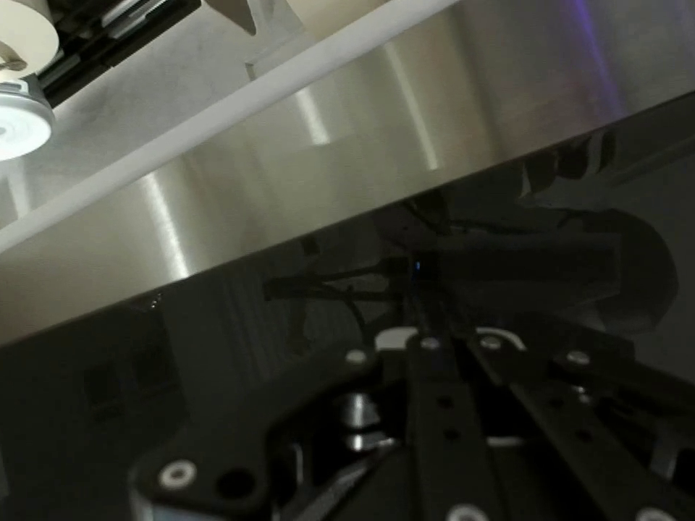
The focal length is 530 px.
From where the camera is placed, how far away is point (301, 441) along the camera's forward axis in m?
0.10

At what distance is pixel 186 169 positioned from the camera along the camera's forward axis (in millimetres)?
297

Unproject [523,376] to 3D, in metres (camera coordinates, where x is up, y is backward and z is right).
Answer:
(-0.024, -0.111, 0.036)

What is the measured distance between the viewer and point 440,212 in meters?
0.20

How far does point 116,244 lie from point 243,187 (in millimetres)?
100

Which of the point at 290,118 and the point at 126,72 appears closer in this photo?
the point at 290,118

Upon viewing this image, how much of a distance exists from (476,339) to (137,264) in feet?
0.81

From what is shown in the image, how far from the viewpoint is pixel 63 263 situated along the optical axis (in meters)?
0.34

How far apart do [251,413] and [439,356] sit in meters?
0.05

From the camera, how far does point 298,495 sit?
104 millimetres

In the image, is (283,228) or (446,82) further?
(283,228)

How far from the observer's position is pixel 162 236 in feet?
1.01

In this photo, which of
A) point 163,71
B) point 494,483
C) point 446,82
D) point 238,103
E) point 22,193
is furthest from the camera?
point 22,193

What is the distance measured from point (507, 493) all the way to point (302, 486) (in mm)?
42

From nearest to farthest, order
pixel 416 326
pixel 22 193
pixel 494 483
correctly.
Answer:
pixel 494 483
pixel 416 326
pixel 22 193

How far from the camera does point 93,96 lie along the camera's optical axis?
3.726 feet

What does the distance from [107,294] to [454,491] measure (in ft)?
1.01

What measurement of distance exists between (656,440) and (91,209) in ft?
1.04

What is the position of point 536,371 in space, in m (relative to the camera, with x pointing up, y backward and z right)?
(-0.024, -0.116, 0.041)

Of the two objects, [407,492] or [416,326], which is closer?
[407,492]

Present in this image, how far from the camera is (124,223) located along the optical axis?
319 mm

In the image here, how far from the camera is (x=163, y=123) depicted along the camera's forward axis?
42.19 inches

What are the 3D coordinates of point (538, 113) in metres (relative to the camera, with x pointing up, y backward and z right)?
(0.060, -0.219, 0.077)
